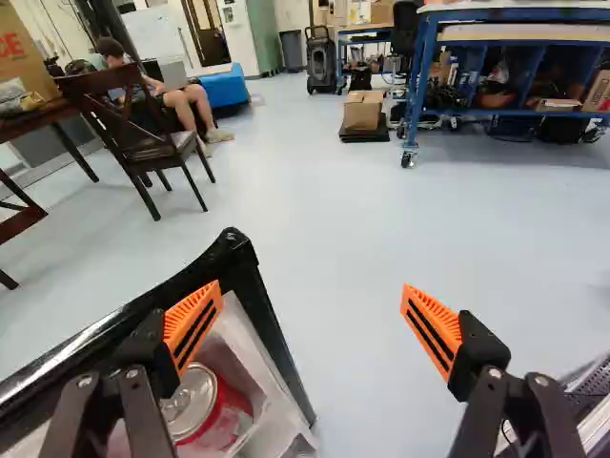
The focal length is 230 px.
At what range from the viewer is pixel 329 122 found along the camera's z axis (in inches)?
115.09

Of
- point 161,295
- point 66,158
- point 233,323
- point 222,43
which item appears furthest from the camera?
point 222,43

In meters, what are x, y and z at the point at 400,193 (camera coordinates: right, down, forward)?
(0.617, -0.321, 1.626)

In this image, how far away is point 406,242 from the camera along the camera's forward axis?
1269 mm

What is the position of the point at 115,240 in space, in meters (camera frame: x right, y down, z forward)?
(-1.339, 0.019, 1.515)

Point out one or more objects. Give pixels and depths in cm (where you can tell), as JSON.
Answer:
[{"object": "cardboard box", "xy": [362, 109], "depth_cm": 234.0}, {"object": "blue workbench", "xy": [414, 94]}, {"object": "red can", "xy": [201, 408], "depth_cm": 17.1}, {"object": "dark wooden chair", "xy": [143, 133]}]

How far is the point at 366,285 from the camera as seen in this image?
1085 mm

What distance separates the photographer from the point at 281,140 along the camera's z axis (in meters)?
2.589

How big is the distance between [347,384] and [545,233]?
4.407ft

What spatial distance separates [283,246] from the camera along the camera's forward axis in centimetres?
133.5

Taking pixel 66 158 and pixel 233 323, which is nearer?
pixel 233 323

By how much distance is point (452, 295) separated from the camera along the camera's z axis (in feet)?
3.308

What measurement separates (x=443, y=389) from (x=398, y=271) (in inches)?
19.93

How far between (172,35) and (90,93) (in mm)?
6464

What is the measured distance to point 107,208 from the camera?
1839mm

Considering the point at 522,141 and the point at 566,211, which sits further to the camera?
the point at 522,141

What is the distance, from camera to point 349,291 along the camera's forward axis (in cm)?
107.1

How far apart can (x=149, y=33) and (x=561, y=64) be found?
7.648 metres
